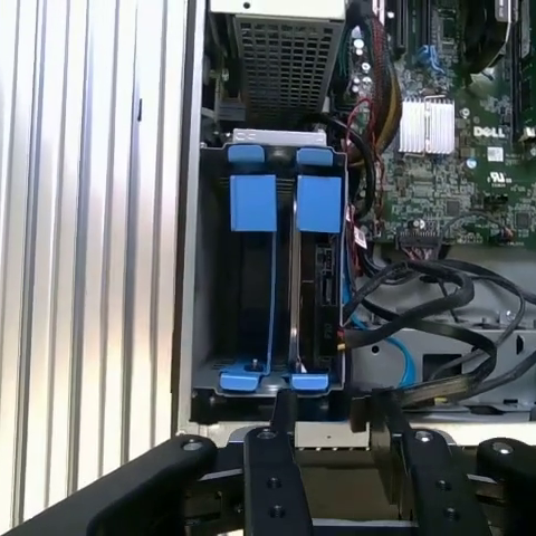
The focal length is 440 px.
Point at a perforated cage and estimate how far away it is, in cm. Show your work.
Pixel: (289, 55)
Opposite edges: (244, 70), (331, 75)
Span in pixels = √((331 - 244)² + (75 - 70)²) = 87 px
Actual span ≈ 5.0 cm
Distance = focal length × actual span / span in pixels = 440 × 5.0 / 87 = 25.3 cm
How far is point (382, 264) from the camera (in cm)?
35.1
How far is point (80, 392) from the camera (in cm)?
33.8
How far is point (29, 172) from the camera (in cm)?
34.7
